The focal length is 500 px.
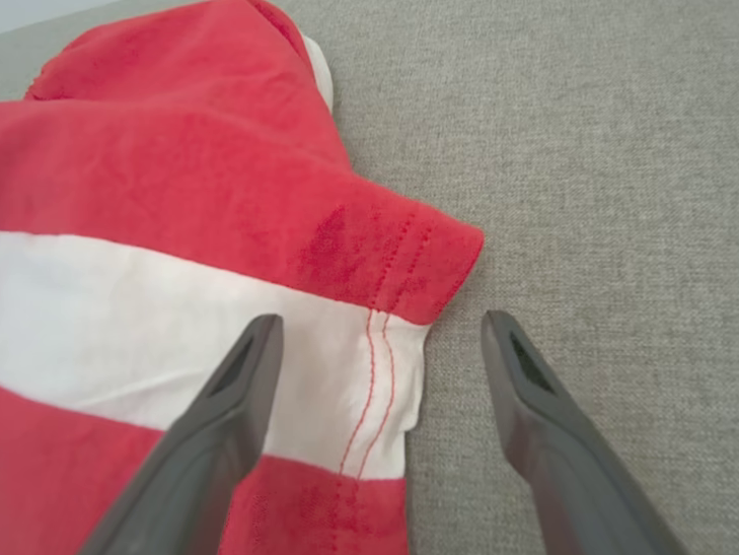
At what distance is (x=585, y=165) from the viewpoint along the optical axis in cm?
15.2

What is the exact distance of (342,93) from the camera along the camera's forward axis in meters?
0.212

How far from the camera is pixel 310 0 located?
0.916 feet

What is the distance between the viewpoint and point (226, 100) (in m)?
0.162

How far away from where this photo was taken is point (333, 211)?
0.125 metres

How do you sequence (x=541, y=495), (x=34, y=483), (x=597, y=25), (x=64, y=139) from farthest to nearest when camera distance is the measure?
1. (x=597, y=25)
2. (x=64, y=139)
3. (x=34, y=483)
4. (x=541, y=495)

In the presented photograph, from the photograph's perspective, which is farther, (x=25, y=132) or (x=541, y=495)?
(x=25, y=132)

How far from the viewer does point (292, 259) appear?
0.125 m

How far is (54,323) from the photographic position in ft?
0.410

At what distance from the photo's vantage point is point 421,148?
0.587 feet

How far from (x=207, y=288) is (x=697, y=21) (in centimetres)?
18.9

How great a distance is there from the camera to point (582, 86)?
0.560 feet

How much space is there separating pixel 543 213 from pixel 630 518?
104 mm

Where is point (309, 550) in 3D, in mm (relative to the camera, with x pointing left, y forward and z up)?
(13, 106, -60)

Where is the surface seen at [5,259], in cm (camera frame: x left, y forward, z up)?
(9.8, 13.8, 0.5)

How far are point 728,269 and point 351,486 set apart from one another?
0.110 meters

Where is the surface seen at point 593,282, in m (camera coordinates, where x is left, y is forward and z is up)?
(-0.061, 0.132, -0.001)

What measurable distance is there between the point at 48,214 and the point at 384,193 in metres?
0.089

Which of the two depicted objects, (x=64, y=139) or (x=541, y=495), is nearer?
(x=541, y=495)

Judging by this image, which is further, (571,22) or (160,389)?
(571,22)

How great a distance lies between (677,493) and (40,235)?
169 millimetres

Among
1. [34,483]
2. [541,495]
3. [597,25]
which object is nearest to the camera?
[541,495]

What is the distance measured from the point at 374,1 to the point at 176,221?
0.182 m
